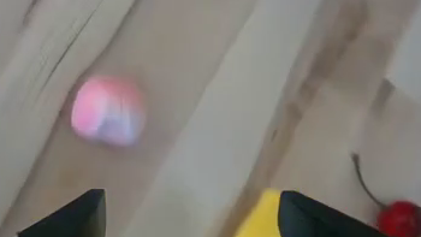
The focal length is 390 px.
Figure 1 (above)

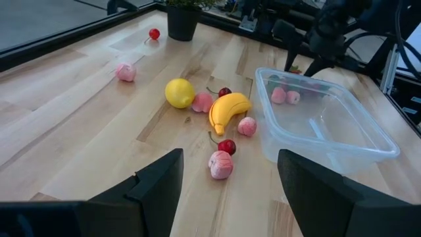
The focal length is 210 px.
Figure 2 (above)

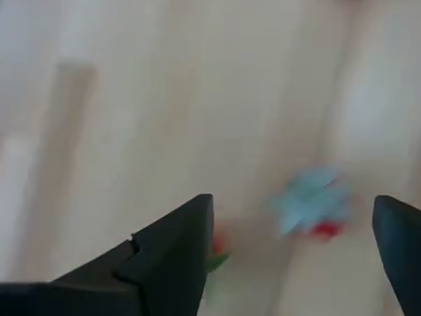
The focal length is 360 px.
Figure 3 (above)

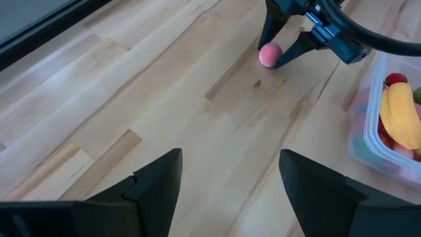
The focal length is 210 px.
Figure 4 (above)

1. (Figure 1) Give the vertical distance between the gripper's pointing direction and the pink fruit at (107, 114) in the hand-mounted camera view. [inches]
up by 0.4 inches
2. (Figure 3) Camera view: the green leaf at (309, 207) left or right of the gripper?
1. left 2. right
2.
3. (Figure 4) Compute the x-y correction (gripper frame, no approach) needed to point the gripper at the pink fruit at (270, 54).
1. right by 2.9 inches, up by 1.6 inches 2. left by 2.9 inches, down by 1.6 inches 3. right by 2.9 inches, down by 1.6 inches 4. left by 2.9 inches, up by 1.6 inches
1.
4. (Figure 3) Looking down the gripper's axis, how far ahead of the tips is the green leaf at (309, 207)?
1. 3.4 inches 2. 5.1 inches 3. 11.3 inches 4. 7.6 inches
1.
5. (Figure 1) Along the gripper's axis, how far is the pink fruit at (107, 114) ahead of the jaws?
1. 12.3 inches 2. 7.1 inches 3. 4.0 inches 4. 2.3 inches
4.
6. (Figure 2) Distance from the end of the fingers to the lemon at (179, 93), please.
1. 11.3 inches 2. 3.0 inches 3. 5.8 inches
1.
